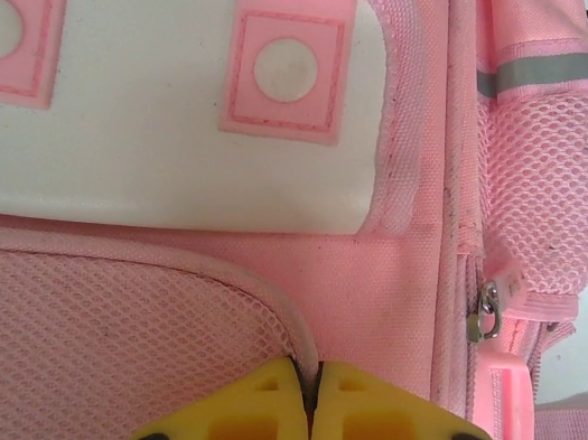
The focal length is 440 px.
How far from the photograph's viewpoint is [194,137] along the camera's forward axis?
0.101 metres

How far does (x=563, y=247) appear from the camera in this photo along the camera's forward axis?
0.137m

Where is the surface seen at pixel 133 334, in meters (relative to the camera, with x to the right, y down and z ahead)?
(-0.034, 0.024, 0.094)

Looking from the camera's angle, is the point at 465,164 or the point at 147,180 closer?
the point at 147,180

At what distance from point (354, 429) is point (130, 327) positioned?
0.052 meters

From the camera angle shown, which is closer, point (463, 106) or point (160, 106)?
point (160, 106)

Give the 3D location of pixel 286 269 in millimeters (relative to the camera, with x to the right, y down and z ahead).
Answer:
(-2, 12, 110)

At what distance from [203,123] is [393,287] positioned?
0.063 m

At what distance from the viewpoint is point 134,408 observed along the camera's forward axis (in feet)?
0.305

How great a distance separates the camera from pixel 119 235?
103 mm

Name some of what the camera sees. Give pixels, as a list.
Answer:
- pink mesh pocket (99, 335)

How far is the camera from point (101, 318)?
9.5cm

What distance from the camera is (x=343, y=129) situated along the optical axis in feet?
0.363

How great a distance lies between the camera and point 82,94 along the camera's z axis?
0.098m

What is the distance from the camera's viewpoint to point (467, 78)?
137mm

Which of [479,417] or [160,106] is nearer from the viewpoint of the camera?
[160,106]

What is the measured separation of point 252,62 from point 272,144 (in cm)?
2.0

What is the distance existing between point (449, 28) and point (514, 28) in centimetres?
2.9
